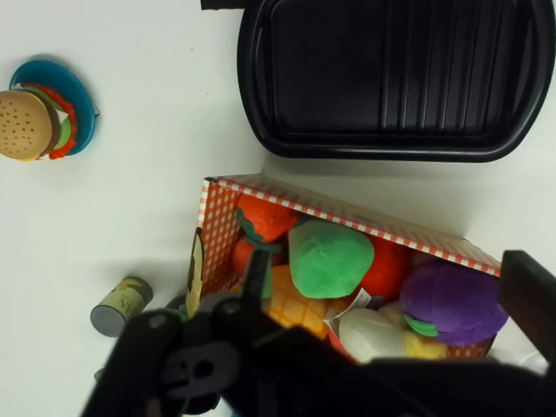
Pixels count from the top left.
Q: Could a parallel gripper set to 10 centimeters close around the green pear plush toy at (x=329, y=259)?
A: Yes.
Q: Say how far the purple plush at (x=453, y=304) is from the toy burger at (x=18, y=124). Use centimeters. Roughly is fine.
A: 41 centimeters.
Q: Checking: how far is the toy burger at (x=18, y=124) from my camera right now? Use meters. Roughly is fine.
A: 0.39 meters.
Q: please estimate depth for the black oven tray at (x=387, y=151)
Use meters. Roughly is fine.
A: 0.38 meters.
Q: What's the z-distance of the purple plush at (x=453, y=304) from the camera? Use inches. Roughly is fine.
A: 13 inches.
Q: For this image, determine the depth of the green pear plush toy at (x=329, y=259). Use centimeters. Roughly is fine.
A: 32 centimeters.
